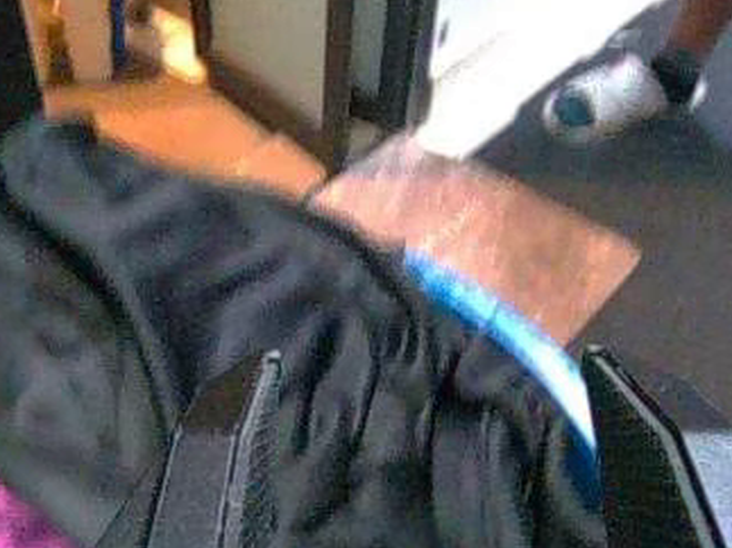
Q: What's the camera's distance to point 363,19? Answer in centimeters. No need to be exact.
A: 116 centimeters
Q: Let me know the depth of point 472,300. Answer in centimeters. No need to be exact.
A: 37 centimeters
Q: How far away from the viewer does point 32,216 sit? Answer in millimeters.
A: 293 millimeters
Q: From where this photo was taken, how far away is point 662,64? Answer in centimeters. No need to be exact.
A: 132 centimeters
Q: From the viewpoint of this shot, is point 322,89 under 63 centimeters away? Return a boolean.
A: false
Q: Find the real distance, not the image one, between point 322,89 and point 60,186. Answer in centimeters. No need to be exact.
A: 87 centimeters
